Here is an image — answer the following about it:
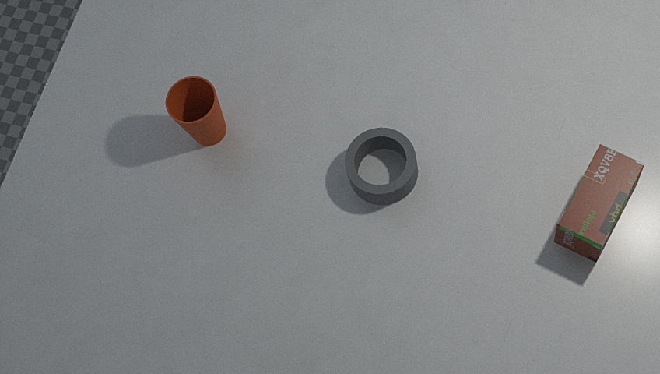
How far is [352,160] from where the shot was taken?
59.21 inches

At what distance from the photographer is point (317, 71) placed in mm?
1618

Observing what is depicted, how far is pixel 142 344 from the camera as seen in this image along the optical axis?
1502mm

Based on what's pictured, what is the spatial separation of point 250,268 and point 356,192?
0.626 feet

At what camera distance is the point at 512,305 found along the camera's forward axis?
1.446 metres

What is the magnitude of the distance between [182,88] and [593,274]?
0.649 metres

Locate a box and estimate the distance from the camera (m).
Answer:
(598, 202), 1.398 m

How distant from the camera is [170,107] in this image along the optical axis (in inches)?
59.71

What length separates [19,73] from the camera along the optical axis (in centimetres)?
273.1

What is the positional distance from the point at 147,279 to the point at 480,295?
48.8 cm

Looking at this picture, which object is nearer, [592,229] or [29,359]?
[592,229]

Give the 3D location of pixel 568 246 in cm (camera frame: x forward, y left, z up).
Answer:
(145.1, -33.3, -8.3)

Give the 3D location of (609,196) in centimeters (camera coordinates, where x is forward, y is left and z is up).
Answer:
(139.9, -37.6, -1.3)

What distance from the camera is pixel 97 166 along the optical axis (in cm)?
161.4

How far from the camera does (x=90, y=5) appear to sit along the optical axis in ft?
5.648

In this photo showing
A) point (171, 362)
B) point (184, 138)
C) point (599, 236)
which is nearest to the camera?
point (599, 236)

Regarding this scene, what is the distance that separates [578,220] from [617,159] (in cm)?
10.4

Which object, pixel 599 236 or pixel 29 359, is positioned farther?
pixel 29 359
